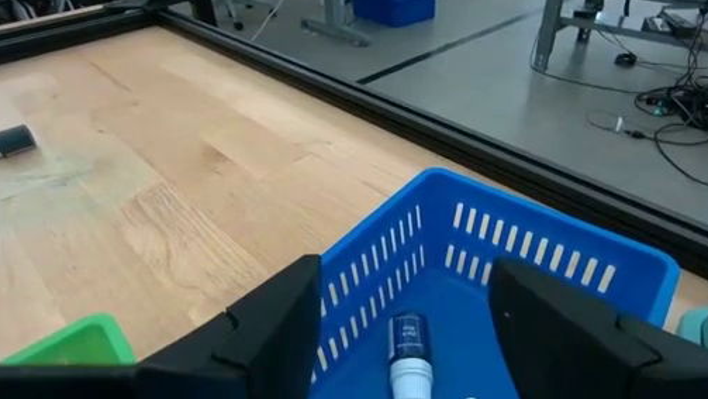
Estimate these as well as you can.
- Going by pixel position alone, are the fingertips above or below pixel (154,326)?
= above
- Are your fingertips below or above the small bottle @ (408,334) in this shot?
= above
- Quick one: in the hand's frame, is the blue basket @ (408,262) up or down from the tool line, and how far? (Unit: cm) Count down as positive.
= 5.8
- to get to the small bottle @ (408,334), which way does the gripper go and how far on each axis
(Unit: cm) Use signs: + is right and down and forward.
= [1.0, 6.9, 6.5]
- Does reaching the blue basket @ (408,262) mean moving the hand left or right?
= right
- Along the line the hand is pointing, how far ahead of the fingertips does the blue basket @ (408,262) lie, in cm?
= 10.8
